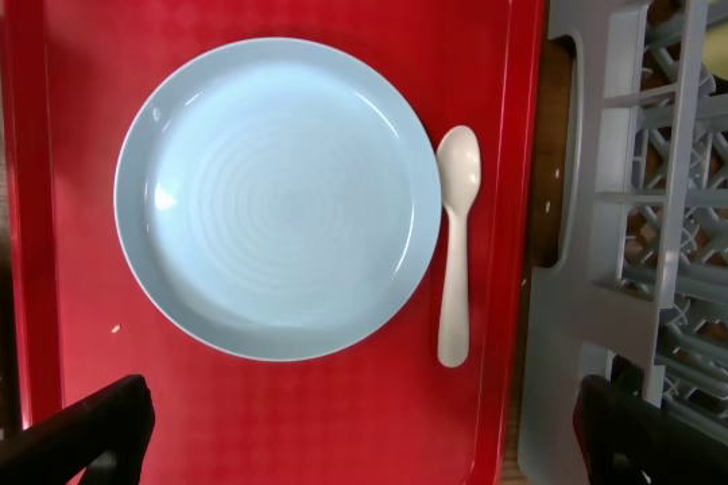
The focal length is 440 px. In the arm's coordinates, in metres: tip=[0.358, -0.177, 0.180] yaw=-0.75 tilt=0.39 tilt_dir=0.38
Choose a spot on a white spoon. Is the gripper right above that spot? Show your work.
White spoon: at (457, 154)
Where the gripper would land: (314, 267)
Offset right in the image ≈ 0.090 m
Offset up in the image ≈ 0.072 m
Image right, in the arm's axes = (cos(yaw), sin(yaw)) = (cos(-0.75), sin(-0.75)) = (0.732, -0.682)
Image up, in the arm's axes = (-sin(yaw), cos(yaw)) = (0.682, 0.732)
Move = offset right * image right + offset up * image up = 0.090 * (0.732, -0.682) + 0.072 * (0.682, 0.732) = (0.115, -0.009) m
Goal = tip + move = (0.358, -0.177) + (0.115, -0.009) = (0.473, -0.186) m
Distance to move = sqrt(0.115^2 + (-0.009)^2) = 0.115 m
Lined up (within 0.02 m)? 0.115 >= 0.02, so no
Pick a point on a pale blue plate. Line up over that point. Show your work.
Pale blue plate: at (278, 193)
Where the gripper would land: (314, 267)
Offset right in the image ≈ -0.022 m
Offset up in the image ≈ 0.046 m
Image right, in the arm's axes = (cos(yaw), sin(yaw)) = (cos(-0.75), sin(-0.75)) = (0.732, -0.682)
Image up, in the arm's axes = (-sin(yaw), cos(yaw)) = (0.682, 0.732)
Move = offset right * image right + offset up * image up = -0.022 * (0.732, -0.682) + 0.046 * (0.682, 0.732) = (0.015, 0.049) m
Goal = tip + move = (0.358, -0.177) + (0.015, 0.049) = (0.373, -0.128) m
Distance to move = sqrt(0.015^2 + 0.049^2) = 0.051 m
Lined up already (within 0.02 m)? 0.051 >= 0.02, so no
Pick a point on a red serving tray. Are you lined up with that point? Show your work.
Red serving tray: at (356, 416)
Where the gripper would land: (314, 267)
Offset right in the image ≈ 0.027 m
Offset up in the image ≈ -0.104 m
Image right, in the arm's axes = (cos(yaw), sin(yaw)) = (cos(-0.75), sin(-0.75)) = (0.732, -0.682)
Image up, in the arm's axes = (-sin(yaw), cos(yaw)) = (0.682, 0.732)
Move = offset right * image right + offset up * image up = 0.027 * (0.732, -0.682) + (-0.104) * (0.682, 0.732) = (-0.051, -0.095) m
Goal = tip + move = (0.358, -0.177) + (-0.051, -0.095) = (0.307, -0.272) m
Distance to move = sqrt((-0.051)^2 + (-0.095)^2) = 0.108 m
Lined up (within 0.02 m)? 0.108 >= 0.02, so no
